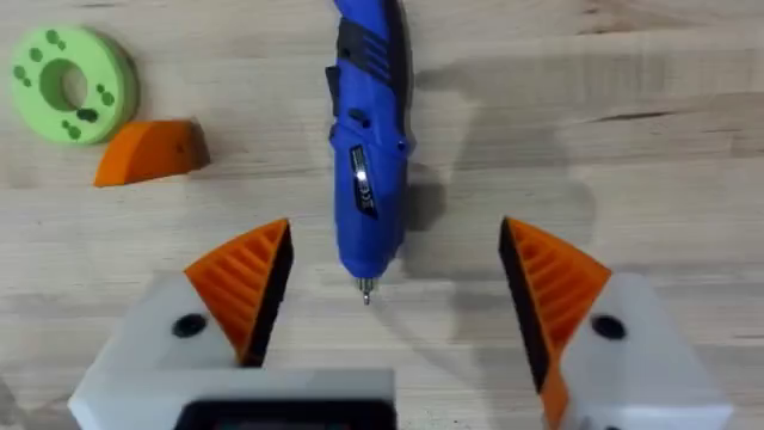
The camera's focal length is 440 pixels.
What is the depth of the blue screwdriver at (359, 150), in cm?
30.7
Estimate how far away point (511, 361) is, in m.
0.355
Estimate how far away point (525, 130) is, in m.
0.321
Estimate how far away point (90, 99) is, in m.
0.323
